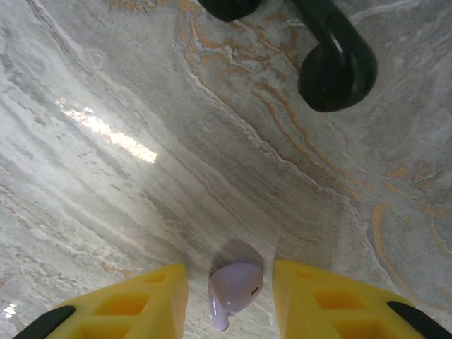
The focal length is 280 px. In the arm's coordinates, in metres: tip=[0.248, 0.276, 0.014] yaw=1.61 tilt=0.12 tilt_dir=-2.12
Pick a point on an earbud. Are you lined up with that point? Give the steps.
Earbud: pixel (236, 284)
Spot straight below the gripper: (230, 274)
Gap right in the picture ≈ 0.003 m
Gap up in the picture ≈ 0.003 m
Picture right, in the arm's axes = (cos(yaw), sin(yaw)) = (cos(1.61), sin(1.61)) = (-0.039, 0.999)
Picture up, in the arm's axes = (-sin(yaw), cos(yaw)) = (-0.999, -0.039)
Move = gap right × picture right + gap up × picture up = 0.003 × (-0.039, 0.999) + 0.003 × (-0.999, -0.039) = (-0.003, 0.003) m
New position = tip + move = (0.248, 0.276) + (-0.003, 0.003) = (0.245, 0.279) m
Length of the move = √((-0.003)² + 0.003²) = 0.004 m
Lined up (within 0.02 m)? 0.004 < 0.02, so yes
